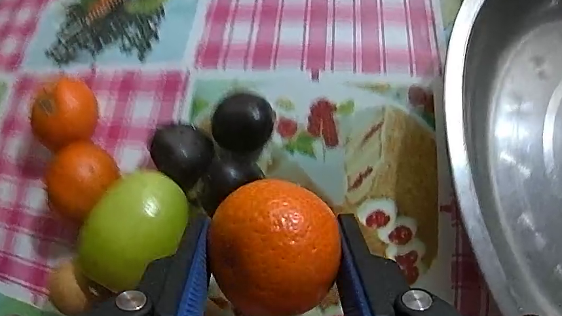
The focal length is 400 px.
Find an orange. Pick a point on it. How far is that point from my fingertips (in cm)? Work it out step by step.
Where the fingertips would meet: pixel (271, 233), depth ≈ 12.9 cm
Orange: pixel (275, 252), depth ≈ 9.4 cm
Ahead = object depth - fingertip depth = 9.4 - 12.9 = -3.5 cm
Right of the fingertips ≈ 0.1 cm
Down from the fingertips ≈ -0.5 cm
Distance = √(ahead² + right² + down²) = √((-3.5)² + 0.1² + (-0.5)²) = 3.5 cm
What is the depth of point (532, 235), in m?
0.136
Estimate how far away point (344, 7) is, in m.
0.196
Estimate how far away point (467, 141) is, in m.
0.131
